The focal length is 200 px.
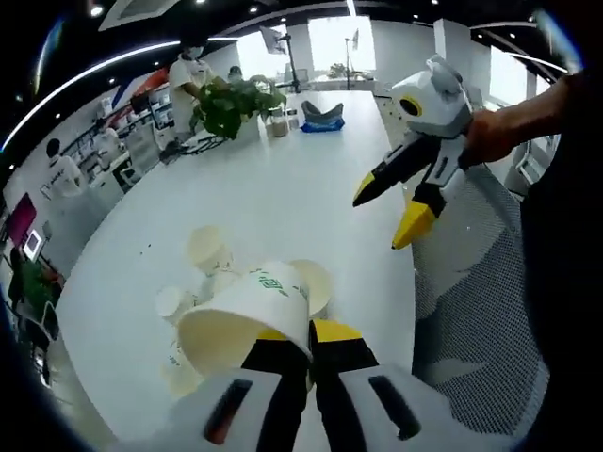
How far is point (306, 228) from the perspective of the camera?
0.381 meters

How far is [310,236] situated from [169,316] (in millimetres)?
272

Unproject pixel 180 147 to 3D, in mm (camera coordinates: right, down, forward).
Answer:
(-684, -421, 860)

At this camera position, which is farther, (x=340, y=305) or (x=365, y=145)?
(x=365, y=145)

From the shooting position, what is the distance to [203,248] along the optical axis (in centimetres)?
26.6

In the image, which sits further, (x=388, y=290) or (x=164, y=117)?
(x=164, y=117)

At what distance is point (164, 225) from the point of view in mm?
455

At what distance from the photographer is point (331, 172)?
0.507 m

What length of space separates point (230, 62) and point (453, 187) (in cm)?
627.8

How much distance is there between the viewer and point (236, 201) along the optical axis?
474 mm

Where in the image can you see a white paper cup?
[247, 320]

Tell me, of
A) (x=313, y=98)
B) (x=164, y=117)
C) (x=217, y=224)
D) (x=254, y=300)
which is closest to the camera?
(x=254, y=300)

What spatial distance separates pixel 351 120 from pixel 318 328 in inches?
36.50

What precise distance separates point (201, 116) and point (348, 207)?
671 millimetres

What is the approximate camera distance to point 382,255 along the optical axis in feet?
1.035

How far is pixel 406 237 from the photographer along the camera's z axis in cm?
16.3

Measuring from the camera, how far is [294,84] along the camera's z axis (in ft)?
5.843

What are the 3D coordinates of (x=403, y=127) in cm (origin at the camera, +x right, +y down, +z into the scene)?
(159.6, -161.0, 272.5)
